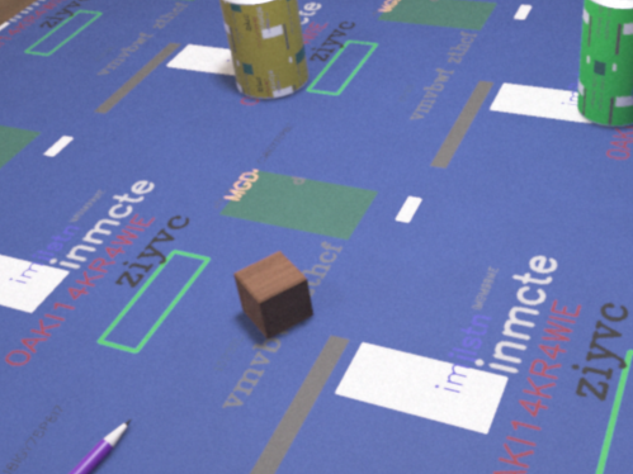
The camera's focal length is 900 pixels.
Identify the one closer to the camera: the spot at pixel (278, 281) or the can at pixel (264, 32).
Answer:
The spot at pixel (278, 281)
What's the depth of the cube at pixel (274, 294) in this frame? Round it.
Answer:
62 cm
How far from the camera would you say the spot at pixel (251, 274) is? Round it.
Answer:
64 cm
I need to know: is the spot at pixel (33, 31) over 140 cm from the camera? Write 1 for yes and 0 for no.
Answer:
0
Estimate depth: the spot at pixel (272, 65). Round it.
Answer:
87 cm
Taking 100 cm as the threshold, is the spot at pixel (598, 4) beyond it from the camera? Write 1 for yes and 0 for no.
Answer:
0
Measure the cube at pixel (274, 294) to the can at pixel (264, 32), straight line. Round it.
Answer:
32 cm
